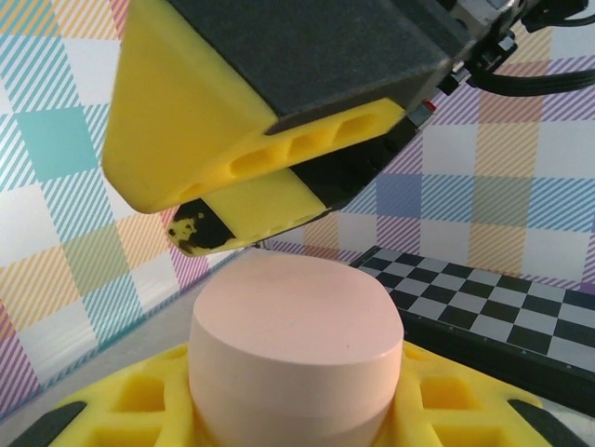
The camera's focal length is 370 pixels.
Input: Which is nearer to us in this shot, the surface at [463, 117] or the surface at [43, 388]?
Output: the surface at [43, 388]
Input: nearer the camera? the surface at [559, 223] or the surface at [356, 303]
Output: the surface at [356, 303]
Input: The surface at [179, 223] vs the surface at [18, 278], which is nearer the lens?
Output: the surface at [179, 223]
Input: What's the range from the camera to the surface at [388, 396]?
Output: about 61 mm
